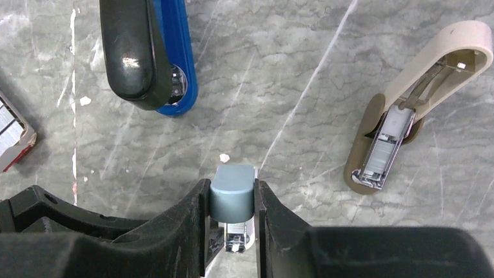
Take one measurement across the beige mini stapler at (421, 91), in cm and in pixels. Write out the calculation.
Real span ≈ 10.9 cm
Endpoints: (345, 179), (483, 22)
Span in pixels = √((483 - 345)² + (179 - 22)²) = 209 px
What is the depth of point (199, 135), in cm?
20.4
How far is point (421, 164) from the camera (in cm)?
19.2
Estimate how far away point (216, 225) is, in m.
0.211
